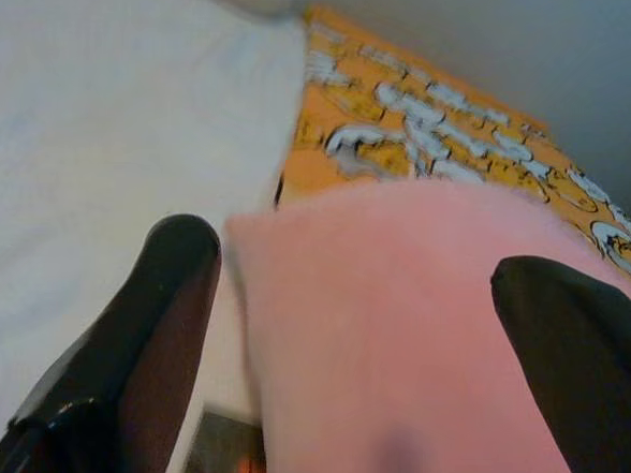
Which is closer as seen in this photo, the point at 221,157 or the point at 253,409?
the point at 253,409

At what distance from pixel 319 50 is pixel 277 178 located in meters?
0.549

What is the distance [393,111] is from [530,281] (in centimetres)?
78.2

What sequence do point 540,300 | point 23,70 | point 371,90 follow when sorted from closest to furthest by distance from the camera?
point 540,300 < point 23,70 < point 371,90

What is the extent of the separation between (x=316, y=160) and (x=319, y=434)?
0.415 metres

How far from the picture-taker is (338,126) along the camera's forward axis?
67.2 cm

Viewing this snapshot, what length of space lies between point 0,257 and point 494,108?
121.3 centimetres

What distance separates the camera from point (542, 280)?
87 millimetres

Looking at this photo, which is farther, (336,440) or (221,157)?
(221,157)

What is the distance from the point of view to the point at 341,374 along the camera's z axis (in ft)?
0.676

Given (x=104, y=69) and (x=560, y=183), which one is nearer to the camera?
(x=104, y=69)

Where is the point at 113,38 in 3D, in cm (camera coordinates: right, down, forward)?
(-28.0, -27.5, 61.0)

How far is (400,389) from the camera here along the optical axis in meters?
0.187

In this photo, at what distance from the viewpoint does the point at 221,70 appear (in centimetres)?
67.4

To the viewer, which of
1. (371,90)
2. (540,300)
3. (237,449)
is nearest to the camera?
(540,300)

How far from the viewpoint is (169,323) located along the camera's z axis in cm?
7.3

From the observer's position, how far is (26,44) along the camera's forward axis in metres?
0.508

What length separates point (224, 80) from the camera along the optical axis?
652mm

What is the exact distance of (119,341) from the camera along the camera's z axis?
0.064 meters

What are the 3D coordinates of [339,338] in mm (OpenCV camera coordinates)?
(12, 51, 220)

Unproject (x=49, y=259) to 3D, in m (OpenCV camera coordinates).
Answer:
(-0.187, 0.016, 0.314)

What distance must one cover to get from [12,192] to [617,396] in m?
0.398

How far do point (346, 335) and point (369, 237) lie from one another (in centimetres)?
6.3
